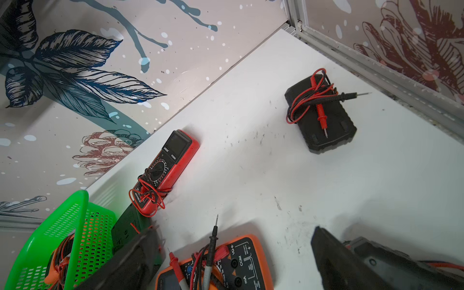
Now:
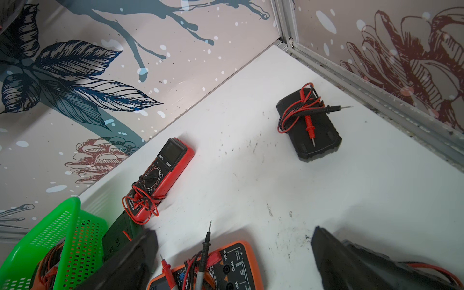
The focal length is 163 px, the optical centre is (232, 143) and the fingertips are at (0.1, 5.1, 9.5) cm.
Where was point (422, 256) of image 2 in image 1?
[445, 254]
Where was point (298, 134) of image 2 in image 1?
[309, 124]
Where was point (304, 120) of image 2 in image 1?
[316, 109]
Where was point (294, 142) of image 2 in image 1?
[304, 133]
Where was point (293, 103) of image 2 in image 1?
[304, 90]
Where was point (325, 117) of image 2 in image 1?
[339, 105]
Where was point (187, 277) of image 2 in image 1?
[195, 271]
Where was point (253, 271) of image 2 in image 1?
[262, 266]
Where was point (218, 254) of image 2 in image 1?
[225, 248]
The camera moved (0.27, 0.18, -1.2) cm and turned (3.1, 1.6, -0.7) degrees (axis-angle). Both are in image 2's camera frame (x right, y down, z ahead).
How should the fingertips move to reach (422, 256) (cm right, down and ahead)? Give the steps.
In image 1: (445, 254)
Lens distortion: small, but non-square pixels can throw off triangulation
Estimated depth ≈ 17.2 cm
Right of the camera ≈ 20.1 cm
Down from the camera ≈ 11.2 cm
Offset = (right, down, depth) − fingertips = (20.1, 11.2, 17.2) − (0.1, 5.1, 9.5) = (20.0, 6.1, 7.7) cm
If I closed now, would that point be between the fingertips? no
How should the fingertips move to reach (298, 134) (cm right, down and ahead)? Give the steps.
In image 1: (309, 124)
Lens distortion: small
With the camera's turn undone = (309, 124) rotated by (-3.1, -1.6, 0.7) degrees = (303, 134)
Shift in x = 303 − 298 = 5 px, too small to triangulate
Estimated depth ≈ 26.7 cm
Right of the camera ≈ 10.8 cm
Down from the camera ≈ -1.3 cm
Offset = (right, down, depth) − fingertips = (10.8, -1.3, 26.7) − (0.1, 5.1, 9.5) = (10.7, -6.4, 17.2) cm
If I closed now, would that point be between the fingertips? no
